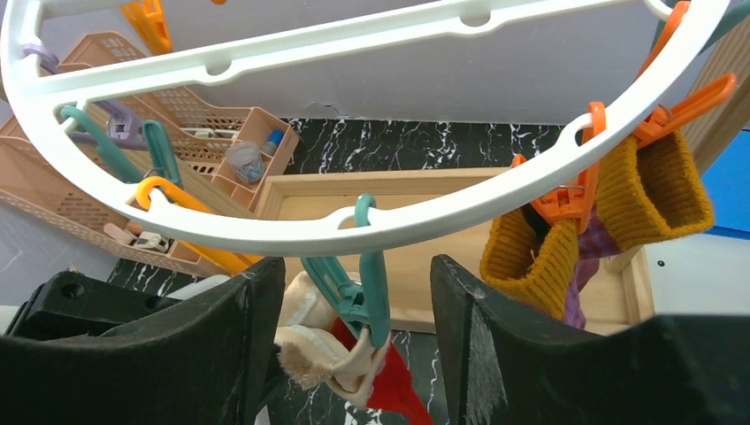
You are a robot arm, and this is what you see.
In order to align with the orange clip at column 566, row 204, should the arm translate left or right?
right
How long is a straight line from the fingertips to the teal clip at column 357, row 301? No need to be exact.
2 centimeters
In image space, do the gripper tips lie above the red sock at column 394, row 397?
yes
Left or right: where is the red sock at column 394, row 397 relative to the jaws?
right
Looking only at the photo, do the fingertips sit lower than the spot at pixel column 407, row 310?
no
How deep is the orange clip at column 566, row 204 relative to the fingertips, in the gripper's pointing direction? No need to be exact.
3 centimeters
